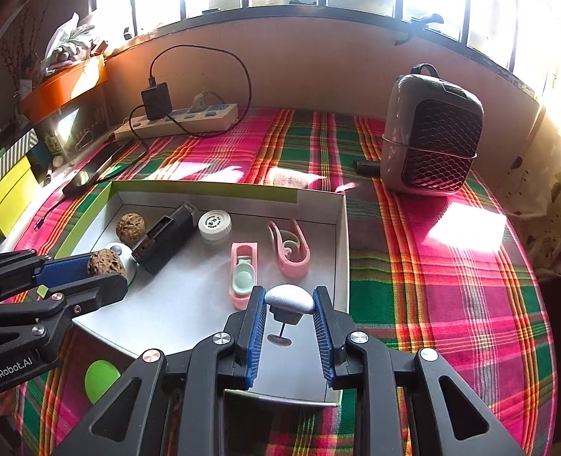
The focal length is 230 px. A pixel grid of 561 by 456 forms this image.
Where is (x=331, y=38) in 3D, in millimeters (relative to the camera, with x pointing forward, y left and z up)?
(304, -86, 336)

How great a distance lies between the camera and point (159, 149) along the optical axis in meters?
0.33

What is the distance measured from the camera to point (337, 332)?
0.08m

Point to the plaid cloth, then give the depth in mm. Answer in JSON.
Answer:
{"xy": [439, 284], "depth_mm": 158}

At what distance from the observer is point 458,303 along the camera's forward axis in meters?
0.14

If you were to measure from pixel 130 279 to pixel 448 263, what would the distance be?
0.909 feet

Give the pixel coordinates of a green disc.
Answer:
[101,377]

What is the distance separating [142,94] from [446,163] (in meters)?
0.48

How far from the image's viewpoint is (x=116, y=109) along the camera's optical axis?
17.48 inches

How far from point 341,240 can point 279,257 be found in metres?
0.05

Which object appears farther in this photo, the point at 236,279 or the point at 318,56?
the point at 318,56

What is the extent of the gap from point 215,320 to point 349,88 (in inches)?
16.96

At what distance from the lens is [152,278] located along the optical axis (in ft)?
0.54

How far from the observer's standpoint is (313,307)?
0.345ft

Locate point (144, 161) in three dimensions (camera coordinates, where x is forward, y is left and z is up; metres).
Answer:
(0.300, 0.207, 0.102)

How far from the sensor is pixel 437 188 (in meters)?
0.21

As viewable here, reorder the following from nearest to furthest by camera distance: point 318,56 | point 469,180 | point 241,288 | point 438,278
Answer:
point 241,288 → point 438,278 → point 469,180 → point 318,56

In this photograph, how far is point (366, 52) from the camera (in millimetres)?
307

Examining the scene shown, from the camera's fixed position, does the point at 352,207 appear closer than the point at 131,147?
Yes
